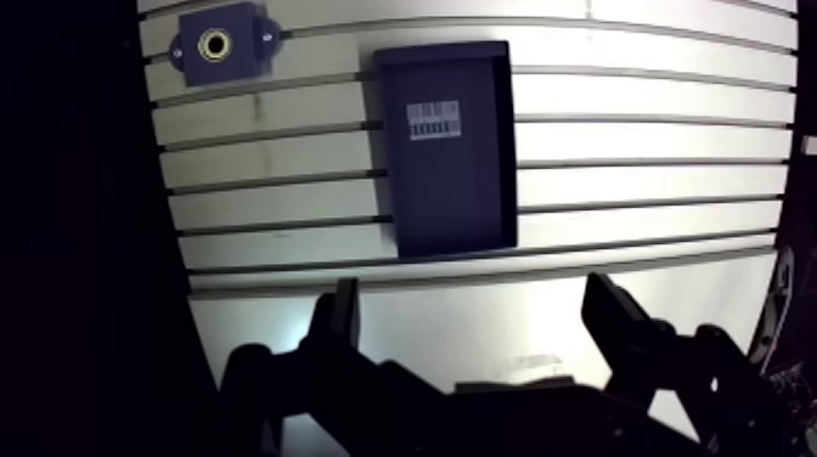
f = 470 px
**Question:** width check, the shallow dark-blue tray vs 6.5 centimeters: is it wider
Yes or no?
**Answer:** yes

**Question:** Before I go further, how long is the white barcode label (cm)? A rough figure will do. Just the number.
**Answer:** 5

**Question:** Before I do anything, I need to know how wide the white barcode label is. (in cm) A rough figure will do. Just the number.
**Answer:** 4

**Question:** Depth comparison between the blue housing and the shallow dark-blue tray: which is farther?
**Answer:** shallow dark-blue tray

